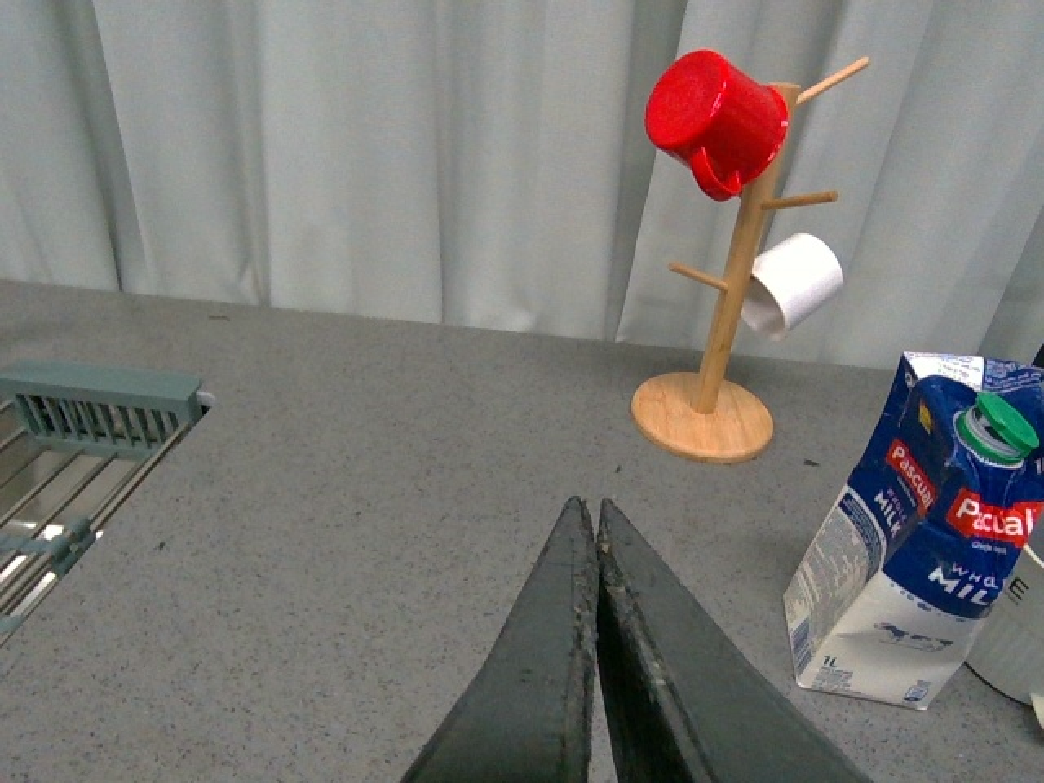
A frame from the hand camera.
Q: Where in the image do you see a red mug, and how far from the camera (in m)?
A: (712,121), 0.41 m
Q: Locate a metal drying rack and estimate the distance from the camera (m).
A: (75,447), 0.62 m
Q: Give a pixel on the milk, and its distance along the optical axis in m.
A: (922,530), 0.30 m
